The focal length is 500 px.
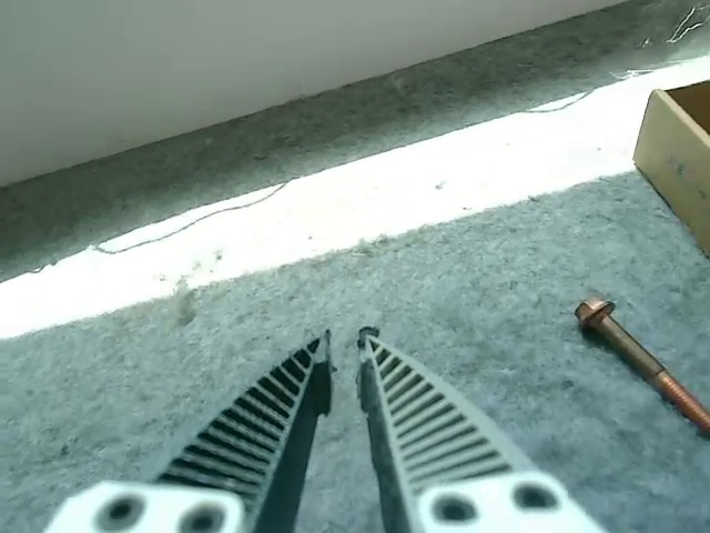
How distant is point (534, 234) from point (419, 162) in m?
0.107

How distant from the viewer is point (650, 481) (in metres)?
0.205

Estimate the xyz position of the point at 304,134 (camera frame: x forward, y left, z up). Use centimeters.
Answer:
(42.6, 4.3, 11.2)

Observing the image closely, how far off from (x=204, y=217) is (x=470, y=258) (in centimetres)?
20.0

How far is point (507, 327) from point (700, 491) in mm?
105

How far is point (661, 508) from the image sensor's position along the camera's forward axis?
198mm

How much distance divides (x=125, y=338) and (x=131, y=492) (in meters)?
0.258

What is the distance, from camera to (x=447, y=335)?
268 millimetres

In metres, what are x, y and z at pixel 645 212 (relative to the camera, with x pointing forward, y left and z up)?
(0.300, -0.174, 0.032)

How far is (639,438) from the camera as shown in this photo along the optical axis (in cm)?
21.7

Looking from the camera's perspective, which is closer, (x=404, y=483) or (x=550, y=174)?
(x=404, y=483)

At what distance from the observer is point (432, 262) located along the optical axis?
304 millimetres

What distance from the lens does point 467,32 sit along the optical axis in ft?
1.518

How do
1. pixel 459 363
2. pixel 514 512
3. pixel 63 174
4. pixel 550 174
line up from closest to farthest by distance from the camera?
pixel 514 512, pixel 459 363, pixel 550 174, pixel 63 174

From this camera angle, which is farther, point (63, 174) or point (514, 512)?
point (63, 174)

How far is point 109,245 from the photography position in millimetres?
373

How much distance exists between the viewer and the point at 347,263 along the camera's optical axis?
0.317m

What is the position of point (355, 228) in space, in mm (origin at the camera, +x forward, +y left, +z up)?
(338, -1, 26)

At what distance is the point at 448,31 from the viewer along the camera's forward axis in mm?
458

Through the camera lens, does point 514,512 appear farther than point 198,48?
No

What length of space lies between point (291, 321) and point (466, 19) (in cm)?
33.1

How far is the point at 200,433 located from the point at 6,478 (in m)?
0.242

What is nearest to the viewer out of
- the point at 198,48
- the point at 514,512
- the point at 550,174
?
the point at 514,512
